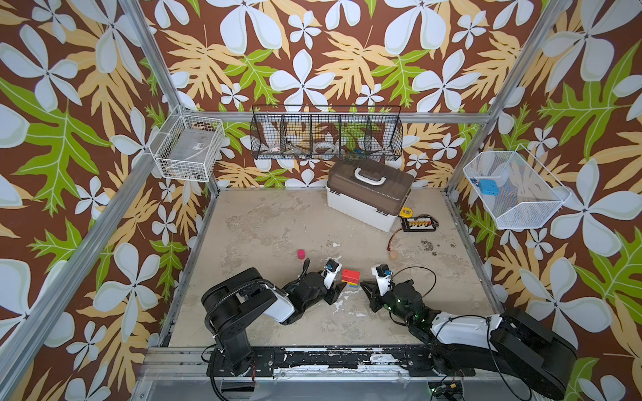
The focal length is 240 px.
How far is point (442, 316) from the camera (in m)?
0.628
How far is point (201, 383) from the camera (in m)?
0.722
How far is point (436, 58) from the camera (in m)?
0.808
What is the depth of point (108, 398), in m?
0.616
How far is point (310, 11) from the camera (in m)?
0.706
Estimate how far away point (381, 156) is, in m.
1.111
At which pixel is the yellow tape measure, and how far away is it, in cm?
(406, 212), 111.2 cm
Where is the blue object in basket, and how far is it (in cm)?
(489, 186), 87.2 cm
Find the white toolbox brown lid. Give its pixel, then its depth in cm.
(371, 192), 96.4 cm
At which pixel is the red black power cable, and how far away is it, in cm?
(388, 248), 101.2 cm
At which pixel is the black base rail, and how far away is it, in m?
(417, 361), 0.760 m
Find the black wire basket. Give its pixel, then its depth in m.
(283, 132), 0.985 m
